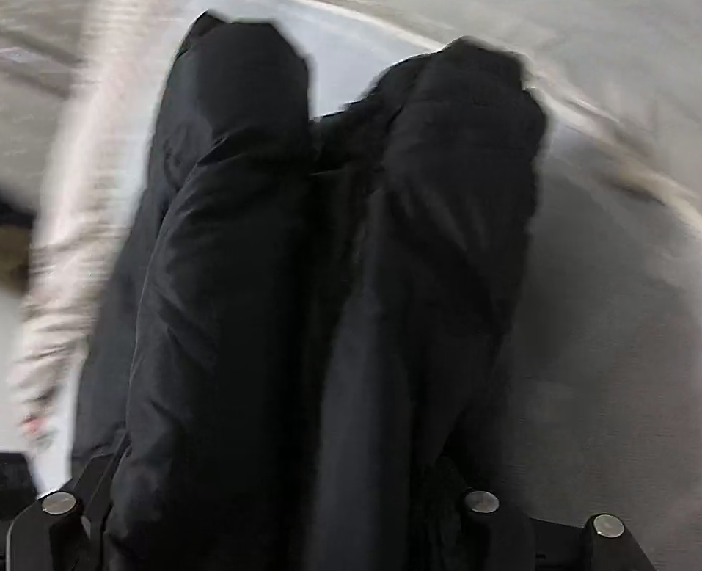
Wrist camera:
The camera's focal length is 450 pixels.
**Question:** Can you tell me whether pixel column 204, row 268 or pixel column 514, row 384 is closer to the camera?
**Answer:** pixel column 204, row 268

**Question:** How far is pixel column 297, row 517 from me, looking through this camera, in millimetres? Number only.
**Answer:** 72

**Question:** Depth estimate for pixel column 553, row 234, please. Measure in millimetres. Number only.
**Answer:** 173

